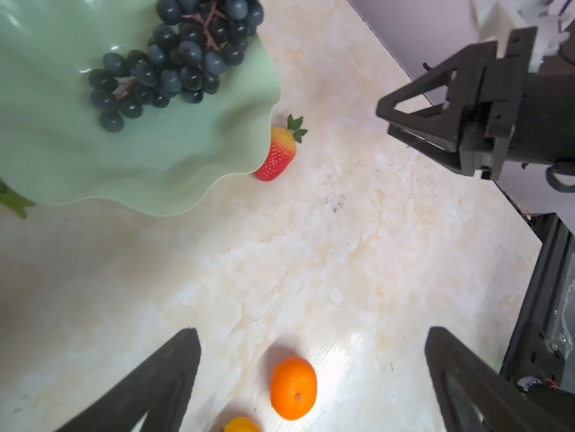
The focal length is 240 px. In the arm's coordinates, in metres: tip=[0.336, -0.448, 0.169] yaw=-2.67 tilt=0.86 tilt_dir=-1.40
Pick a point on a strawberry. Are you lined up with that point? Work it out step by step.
Strawberry: at (284, 137)
Where the gripper would land, going straight down: (255, 317)
Gap right in the picture ≈ 0.013 m
Gap up in the picture ≈ 0.167 m
Picture right, in the arm's axes = (cos(yaw), sin(yaw)) = (cos(-2.67), sin(-2.67)) = (-0.891, -0.454)
Picture up, in the arm's axes = (-sin(yaw), cos(yaw)) = (0.454, -0.891)
Move = gap right × picture right + gap up × picture up = 0.013 × (-0.891, -0.454) + 0.167 × (0.454, -0.891) = (0.064, -0.155) m
Goal = tip + move = (0.336, -0.448) + (0.064, -0.155) = (0.400, -0.603) m
Distance to move = √(0.064² + (-0.155)²) = 0.168 m
Lined up (within 0.02 m)? 0.168 ≥ 0.02, so no
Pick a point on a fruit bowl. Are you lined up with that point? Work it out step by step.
Fruit bowl: at (35, 45)
Where the gripper would land, going straight down: (255, 317)
Gap right in the picture ≈ -0.195 m
Gap up in the picture ≈ 0.194 m
Picture right, in the arm's axes = (cos(yaw), sin(yaw)) = (cos(-2.67), sin(-2.67)) = (-0.891, -0.454)
Picture up, in the arm's axes = (-sin(yaw), cos(yaw)) = (0.454, -0.891)
Move = gap right × picture right + gap up × picture up = -0.195 × (-0.891, -0.454) + 0.194 × (0.454, -0.891) = (0.262, -0.084) m
Goal = tip + move = (0.336, -0.448) + (0.262, -0.084) = (0.598, -0.532) m
Distance to move = √(0.262² + (-0.084)²) = 0.275 m
Lined up (within 0.02 m)? 0.275 ≥ 0.02, so no
